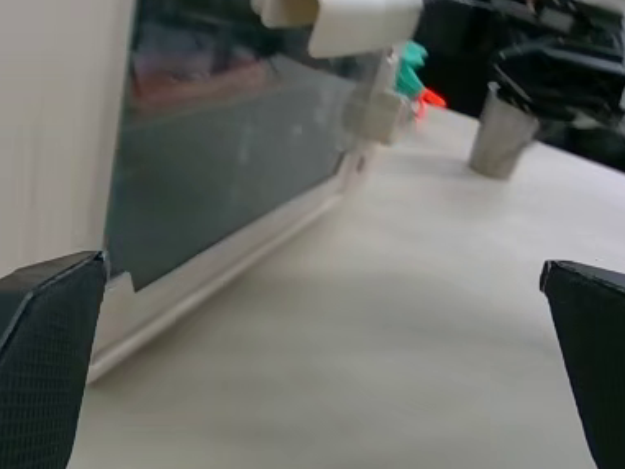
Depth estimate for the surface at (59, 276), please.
Looks like 0.082 metres.
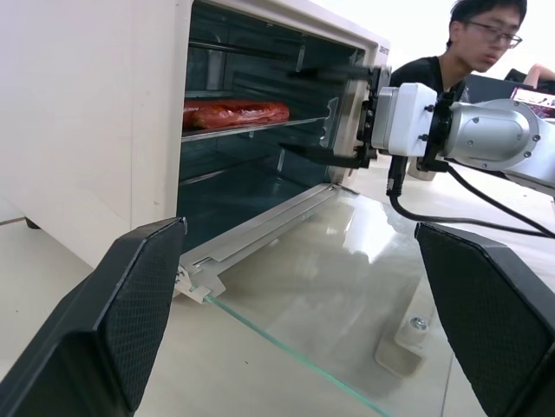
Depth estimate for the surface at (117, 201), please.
Looks like 0.200 metres.
